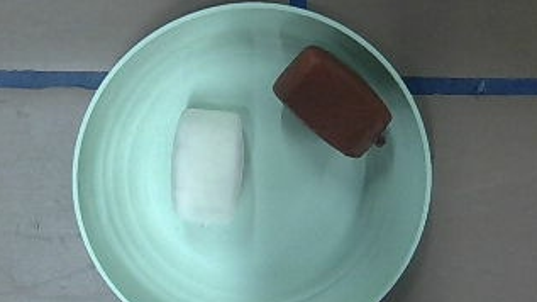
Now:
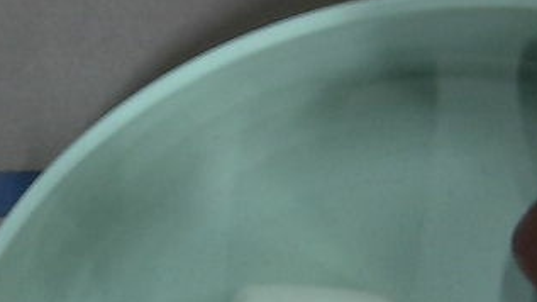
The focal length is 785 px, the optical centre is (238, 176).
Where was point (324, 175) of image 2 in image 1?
[215, 72]
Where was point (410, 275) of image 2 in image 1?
[248, 112]
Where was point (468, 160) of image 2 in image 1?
[266, 67]
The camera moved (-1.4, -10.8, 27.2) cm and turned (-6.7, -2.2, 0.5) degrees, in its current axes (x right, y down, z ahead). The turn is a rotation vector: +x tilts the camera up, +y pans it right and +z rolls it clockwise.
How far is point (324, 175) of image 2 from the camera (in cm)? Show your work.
Same point in image 1: (215, 72)
Lens distortion: small
Corrected for the turn = (215, 72) rotated by (6.7, 2.2, -0.5) degrees = (244, -23)
Shift in y = -23 − 175 = -198 px
Pixels from centre = -23 − 176 = -199 px
Depth = (focal length × move down − pixels from centre × move ahead) ÷ shift = (785 × (-10.8) − (-199) × 27.2) ÷ (-198) = (-8478 − (-5412.8)) ÷ (-198) = -3065.2 ÷ (-198) = 15.5 cm
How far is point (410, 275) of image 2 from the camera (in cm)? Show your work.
Same point in image 1: (248, 112)
Lens distortion: small
Corrected for the turn = (248, 112) rotated by (6.7, 2.2, -0.5) degrees = (278, 18)
Shift in y = 18 − 275 = -257 px
Pixels from centre = 18 − 176 = -158 px
Depth = (focal length × move down − pixels from centre × move ahead) ÷ shift = (785 × (-10.8) − (-158) × 27.2) ÷ (-257) = (-8478 − (-4297.6)) ÷ (-257) = -4180.4 ÷ (-257) = 16.3 cm
